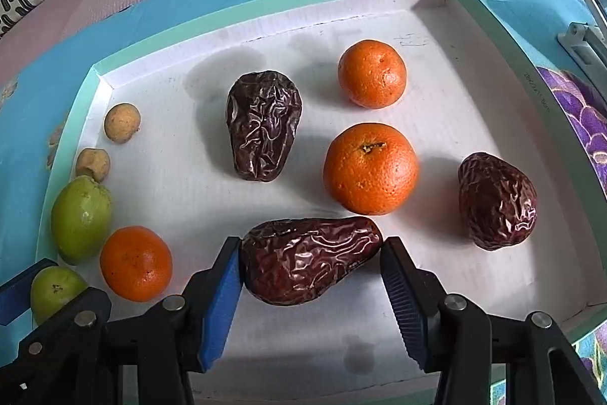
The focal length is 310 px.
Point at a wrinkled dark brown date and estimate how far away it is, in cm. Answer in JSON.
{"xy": [291, 260], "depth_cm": 10.2}
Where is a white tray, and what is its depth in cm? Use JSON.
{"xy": [327, 360], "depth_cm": 10.8}
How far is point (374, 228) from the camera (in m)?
0.117
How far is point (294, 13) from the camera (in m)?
0.198
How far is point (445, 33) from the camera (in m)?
0.184
